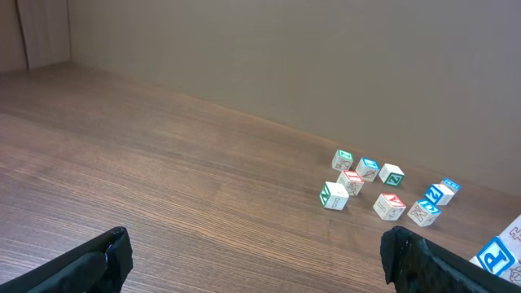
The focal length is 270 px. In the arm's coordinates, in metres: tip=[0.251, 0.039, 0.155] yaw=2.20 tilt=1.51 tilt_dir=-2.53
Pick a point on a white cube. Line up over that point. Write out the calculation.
White cube: at (389, 207)
Going straight down, the gripper lands: below the image
Error right in the image ≈ 0.245 m
Error up in the image ≈ 0.241 m
Image right, in the arm's axes = (cos(yaw), sin(yaw)) = (cos(2.20), sin(2.20)) = (-0.589, 0.808)
Image up, in the arm's axes = (-sin(yaw), cos(yaw)) = (-0.808, -0.589)
Move = error right × image right + error up × image up = 0.245 × (-0.589, 0.808) + 0.241 × (-0.808, -0.589) = (-0.339, 0.056) m
Target = tip + move = (0.251, 0.039) + (-0.339, 0.056) = (-0.088, 0.095) m
Distance to move = √((-0.339)² + 0.056²) = 0.344 m
Already lined up (within 0.02 m)? 0.344 ≥ 0.02, so no
